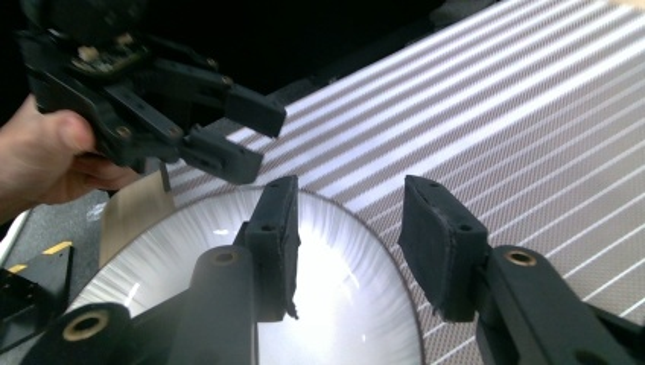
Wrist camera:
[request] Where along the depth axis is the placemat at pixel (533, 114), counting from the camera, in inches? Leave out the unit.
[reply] 10.0
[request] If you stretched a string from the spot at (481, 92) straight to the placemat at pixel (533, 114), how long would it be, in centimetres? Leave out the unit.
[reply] 4.7
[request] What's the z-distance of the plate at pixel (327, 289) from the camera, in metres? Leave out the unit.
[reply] 0.183
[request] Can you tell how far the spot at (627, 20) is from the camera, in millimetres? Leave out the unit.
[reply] 299
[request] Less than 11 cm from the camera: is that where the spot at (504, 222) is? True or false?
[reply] false
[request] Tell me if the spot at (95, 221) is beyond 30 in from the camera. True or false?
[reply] true
